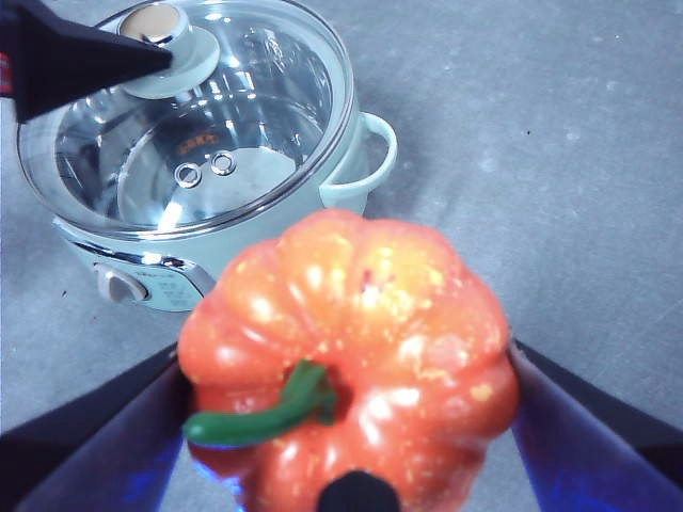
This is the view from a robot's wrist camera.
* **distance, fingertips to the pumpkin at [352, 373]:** 3.3 cm
